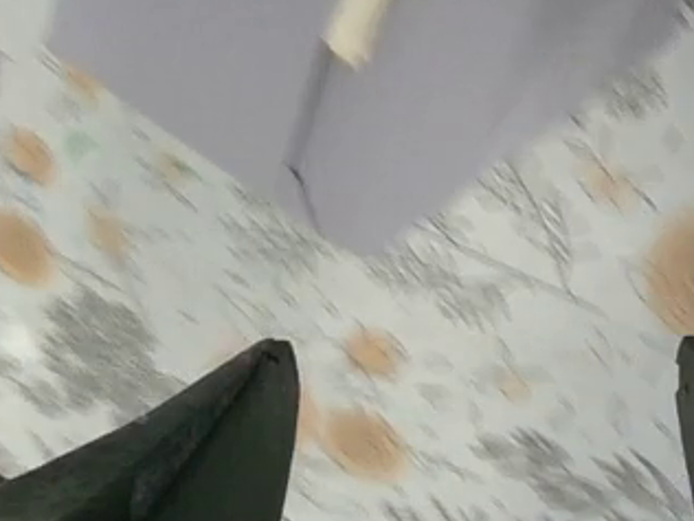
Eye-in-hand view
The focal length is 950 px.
The depth of the spot at pixel (211,396) is 4.7 inches.
The spot at pixel (534,429) appears at a camera distance of 12.0 inches.
Looking through the camera, the spot at pixel (578,293) is about 10.9 inches away.
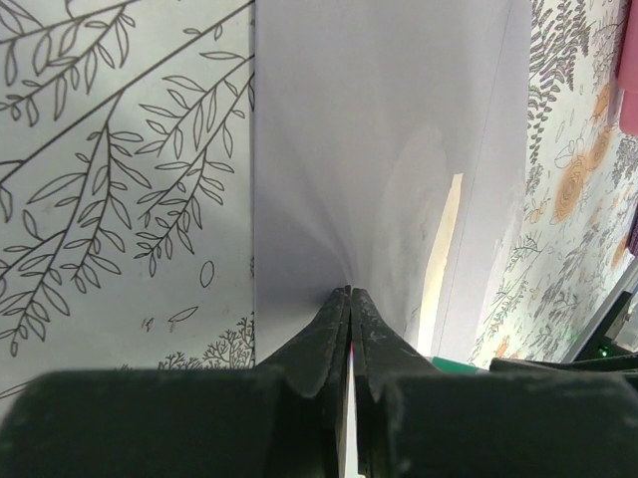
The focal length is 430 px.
The depth of the spot at pixel (139,193) is 3.9 inches.
The spot at pixel (80,22) appears at a camera distance of 3.2 inches.
Looking through the camera, the spot at pixel (107,181) is about 3.7 inches away.
